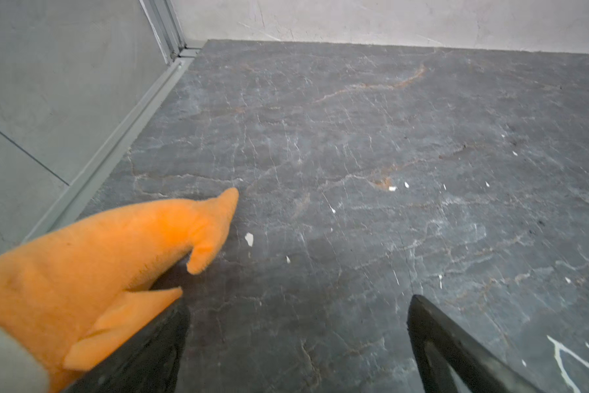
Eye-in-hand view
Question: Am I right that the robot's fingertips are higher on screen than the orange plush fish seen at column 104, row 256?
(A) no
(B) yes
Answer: A

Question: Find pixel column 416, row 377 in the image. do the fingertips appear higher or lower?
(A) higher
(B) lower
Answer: A

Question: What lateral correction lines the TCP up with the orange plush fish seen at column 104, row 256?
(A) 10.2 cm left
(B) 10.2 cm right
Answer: A

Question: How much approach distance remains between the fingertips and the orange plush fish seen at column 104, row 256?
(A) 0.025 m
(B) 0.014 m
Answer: A

